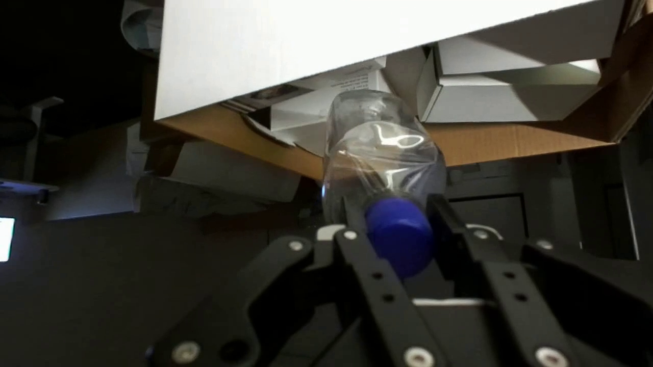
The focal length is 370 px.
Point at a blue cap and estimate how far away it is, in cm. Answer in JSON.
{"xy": [400, 233], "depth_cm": 14.8}
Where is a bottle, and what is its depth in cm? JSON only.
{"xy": [384, 159], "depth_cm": 18.3}
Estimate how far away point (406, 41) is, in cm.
23.0
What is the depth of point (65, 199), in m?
2.435
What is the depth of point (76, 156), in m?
2.508
